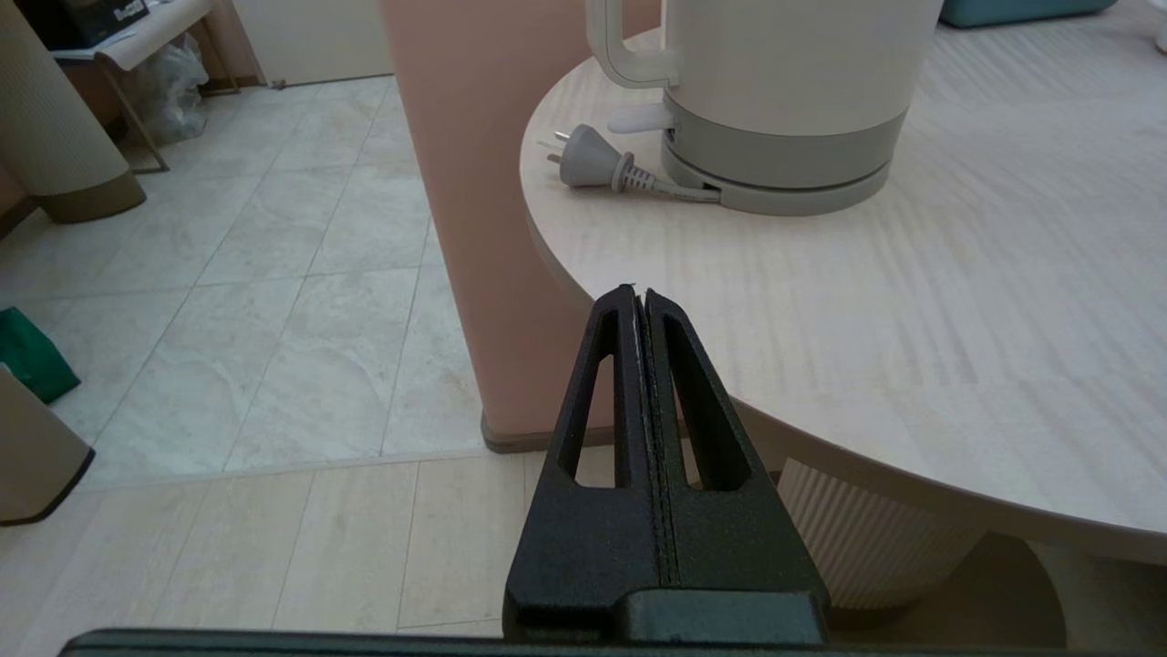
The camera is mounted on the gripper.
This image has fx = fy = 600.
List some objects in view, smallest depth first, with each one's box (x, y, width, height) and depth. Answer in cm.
white side table: [520, 0, 647, 610]; 26.1 cm
white electric kettle: [586, 0, 357, 214]; 30.2 cm
gray power plug: [539, 124, 181, 79]; 34.9 cm
green bag: [0, 308, 80, 96]; 122.3 cm
clear plastic bag: [129, 34, 80, 110]; 202.5 cm

